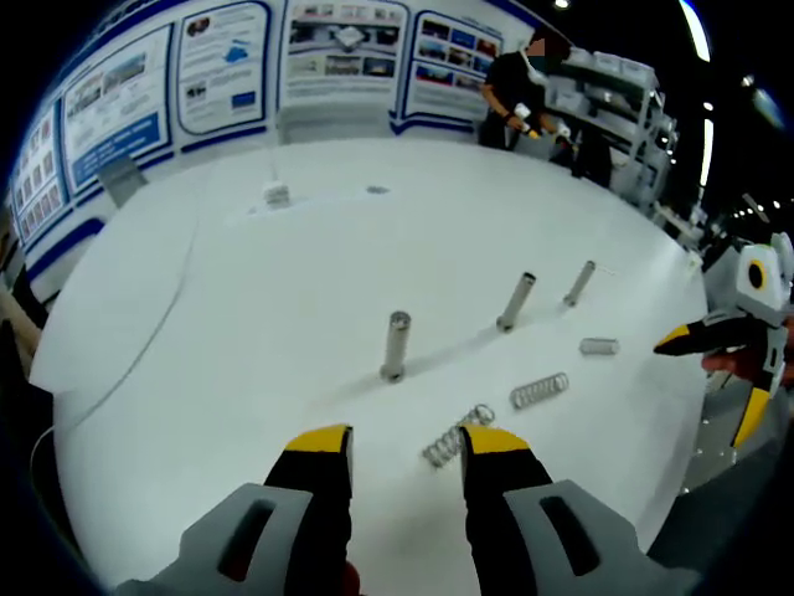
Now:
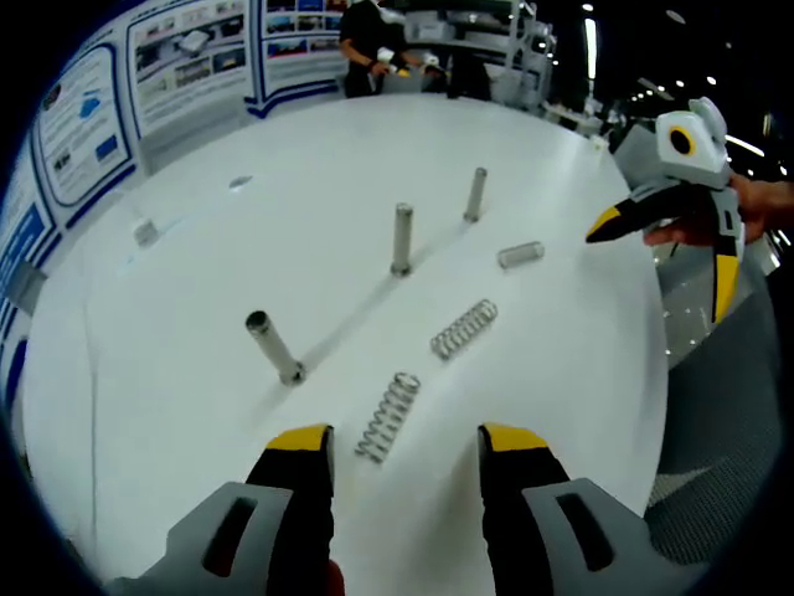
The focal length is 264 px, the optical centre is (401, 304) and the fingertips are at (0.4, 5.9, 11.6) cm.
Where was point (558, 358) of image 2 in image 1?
[599, 441]
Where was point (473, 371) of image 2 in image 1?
[534, 426]
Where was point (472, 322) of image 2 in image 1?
[546, 387]
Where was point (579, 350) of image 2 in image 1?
[617, 441]
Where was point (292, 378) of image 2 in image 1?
[390, 376]
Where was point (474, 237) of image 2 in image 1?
[568, 320]
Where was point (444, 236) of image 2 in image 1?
[545, 310]
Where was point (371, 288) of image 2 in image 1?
[476, 332]
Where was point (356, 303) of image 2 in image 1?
[460, 339]
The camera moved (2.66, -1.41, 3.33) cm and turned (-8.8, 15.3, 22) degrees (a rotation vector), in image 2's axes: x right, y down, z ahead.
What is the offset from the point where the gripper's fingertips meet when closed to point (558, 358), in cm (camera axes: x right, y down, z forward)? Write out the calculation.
Match in image 1: (599, 441)
Lens distortion: too large to triangulate
Depth by eye ≈ 16.4 cm
Right of the camera ≈ 11.4 cm
Down from the camera ≈ 3.9 cm
Offset = (right, down, depth) - fingertips = (11.4, 3.9, 16.4) - (0.4, 5.9, 11.6) = (11.0, -2.0, 4.8) cm
Would closing now pinch that exact spot? no
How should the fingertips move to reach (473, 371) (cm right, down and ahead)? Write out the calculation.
Match in image 1: (534, 426)
Lens distortion: too large to triangulate
Depth by eye ≈ 15.8 cm
Right of the camera ≈ 4.5 cm
Down from the camera ≈ 4.3 cm
Offset = (right, down, depth) - fingertips = (4.5, 4.3, 15.8) - (0.4, 5.9, 11.6) = (4.1, -1.6, 4.2) cm
Would closing now pinch that exact spot? no
